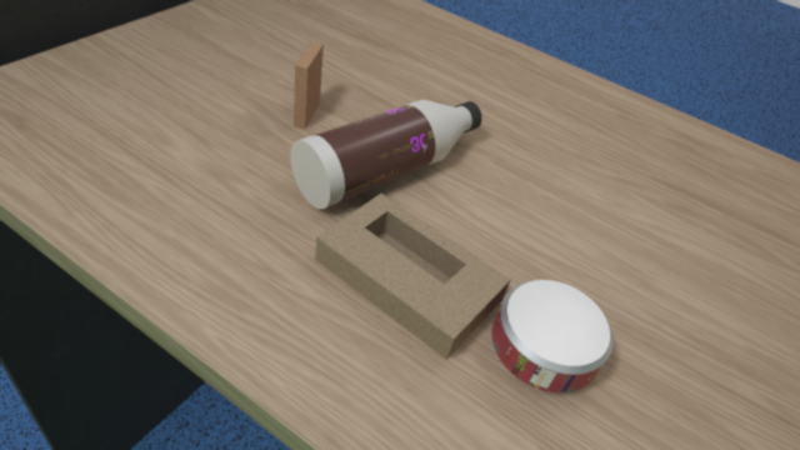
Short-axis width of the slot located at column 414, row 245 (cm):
3
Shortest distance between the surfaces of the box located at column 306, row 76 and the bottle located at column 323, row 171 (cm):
6
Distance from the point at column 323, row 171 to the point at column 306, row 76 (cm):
13
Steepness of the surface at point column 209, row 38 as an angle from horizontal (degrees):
0
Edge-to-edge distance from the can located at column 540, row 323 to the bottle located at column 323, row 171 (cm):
16
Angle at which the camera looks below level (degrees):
44
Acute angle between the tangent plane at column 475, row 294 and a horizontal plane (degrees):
0
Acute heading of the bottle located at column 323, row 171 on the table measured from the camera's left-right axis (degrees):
39
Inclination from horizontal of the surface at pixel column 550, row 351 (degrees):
0
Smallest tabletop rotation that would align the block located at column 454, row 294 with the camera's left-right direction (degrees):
39
